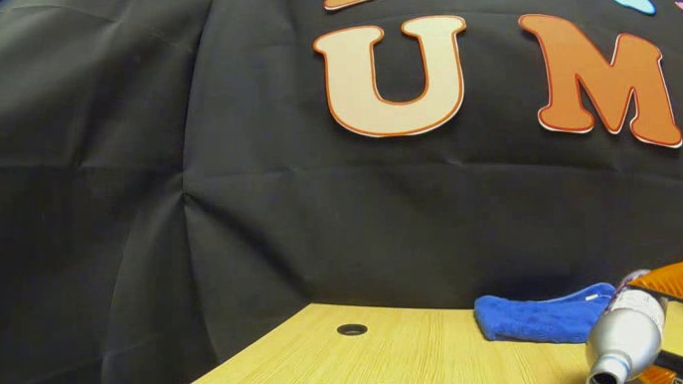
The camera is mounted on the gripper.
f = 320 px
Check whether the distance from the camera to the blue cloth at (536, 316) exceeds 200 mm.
yes
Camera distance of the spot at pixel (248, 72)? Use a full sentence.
From the viewpoint of this photo, the spot at pixel (248, 72) is 709 mm away.
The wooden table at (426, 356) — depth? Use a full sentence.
The wooden table at (426, 356) has a depth from the camera of 398 mm.
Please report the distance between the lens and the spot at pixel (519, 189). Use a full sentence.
The image puts the spot at pixel (519, 189) at a depth of 552 mm.
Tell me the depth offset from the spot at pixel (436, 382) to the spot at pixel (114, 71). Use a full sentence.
Measured from the camera, the spot at pixel (114, 71) sits behind the spot at pixel (436, 382) by 161 mm.
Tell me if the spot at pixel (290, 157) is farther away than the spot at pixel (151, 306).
yes
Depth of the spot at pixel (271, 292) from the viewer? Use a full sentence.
From the lens, the spot at pixel (271, 292) is about 703 mm away.
